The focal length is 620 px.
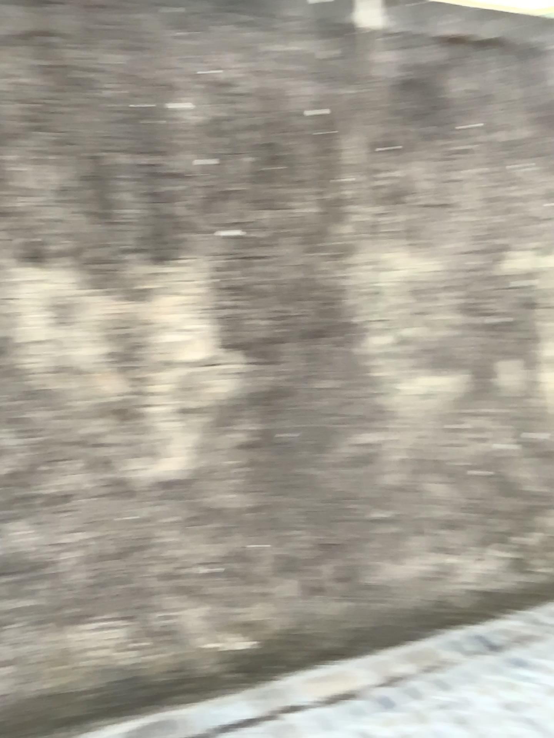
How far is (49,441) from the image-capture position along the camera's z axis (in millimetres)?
1947

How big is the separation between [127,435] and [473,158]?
1.84 metres

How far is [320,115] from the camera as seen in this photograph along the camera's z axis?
2.35m

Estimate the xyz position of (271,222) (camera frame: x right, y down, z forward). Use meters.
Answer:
(-0.03, -0.53, 2.27)

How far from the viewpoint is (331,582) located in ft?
7.75

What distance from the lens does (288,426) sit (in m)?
2.29

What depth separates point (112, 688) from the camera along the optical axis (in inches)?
79.6

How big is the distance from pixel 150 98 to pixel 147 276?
0.60m

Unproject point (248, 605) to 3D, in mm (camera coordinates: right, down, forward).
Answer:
(-108, 858, 2225)

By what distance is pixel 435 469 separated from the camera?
2568 millimetres

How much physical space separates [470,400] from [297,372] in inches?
32.8

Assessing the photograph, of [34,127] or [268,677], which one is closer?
[34,127]

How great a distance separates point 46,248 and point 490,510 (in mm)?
2083

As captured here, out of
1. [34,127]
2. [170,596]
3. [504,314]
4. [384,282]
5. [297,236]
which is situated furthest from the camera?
[504,314]

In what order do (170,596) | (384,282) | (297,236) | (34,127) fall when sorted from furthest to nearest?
(384,282), (297,236), (170,596), (34,127)

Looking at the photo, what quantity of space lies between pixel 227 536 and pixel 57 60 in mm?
1669

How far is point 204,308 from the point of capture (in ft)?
7.09

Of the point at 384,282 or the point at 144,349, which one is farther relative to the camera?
the point at 384,282

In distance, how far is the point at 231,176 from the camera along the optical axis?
7.23 ft

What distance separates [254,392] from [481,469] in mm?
1125

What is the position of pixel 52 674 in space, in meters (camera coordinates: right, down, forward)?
(-0.71, 0.97, 1.94)

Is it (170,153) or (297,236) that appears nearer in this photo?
(170,153)

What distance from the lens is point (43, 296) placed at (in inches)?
76.5
